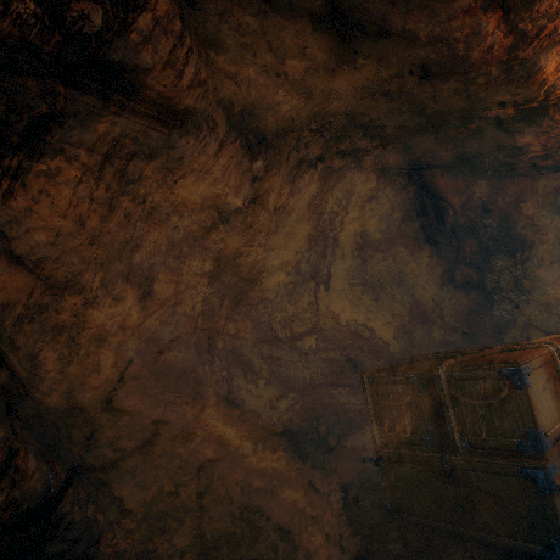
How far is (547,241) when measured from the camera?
801 cm

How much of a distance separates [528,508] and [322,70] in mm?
4868

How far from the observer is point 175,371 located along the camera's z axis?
18.7ft

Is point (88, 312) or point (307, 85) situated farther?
point (88, 312)

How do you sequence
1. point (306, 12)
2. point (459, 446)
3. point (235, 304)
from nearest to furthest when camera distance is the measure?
point (306, 12) < point (459, 446) < point (235, 304)

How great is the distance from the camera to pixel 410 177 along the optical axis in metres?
7.58

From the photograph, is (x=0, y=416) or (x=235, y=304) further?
(x=235, y=304)

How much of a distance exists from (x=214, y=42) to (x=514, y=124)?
474 cm

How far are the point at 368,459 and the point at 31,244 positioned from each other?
20.0ft

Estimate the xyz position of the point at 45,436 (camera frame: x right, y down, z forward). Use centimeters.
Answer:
(-178, 118, 332)

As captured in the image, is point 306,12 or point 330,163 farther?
point 330,163

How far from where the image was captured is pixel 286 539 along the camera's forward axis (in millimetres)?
4078

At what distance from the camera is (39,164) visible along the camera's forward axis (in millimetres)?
3344

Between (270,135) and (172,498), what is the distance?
4.41 meters

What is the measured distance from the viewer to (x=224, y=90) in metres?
4.39

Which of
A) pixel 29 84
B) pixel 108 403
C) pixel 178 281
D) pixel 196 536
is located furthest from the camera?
pixel 178 281

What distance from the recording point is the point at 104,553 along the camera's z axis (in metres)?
3.31

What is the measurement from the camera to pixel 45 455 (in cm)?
301

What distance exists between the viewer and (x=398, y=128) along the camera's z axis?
567 centimetres

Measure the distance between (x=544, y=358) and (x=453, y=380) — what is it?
102 cm

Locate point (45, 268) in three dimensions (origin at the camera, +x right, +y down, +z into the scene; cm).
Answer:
(-218, -14, 392)

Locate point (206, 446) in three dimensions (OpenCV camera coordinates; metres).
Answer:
(-0.78, 1.80, 4.57)

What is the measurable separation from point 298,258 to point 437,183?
3.34 metres
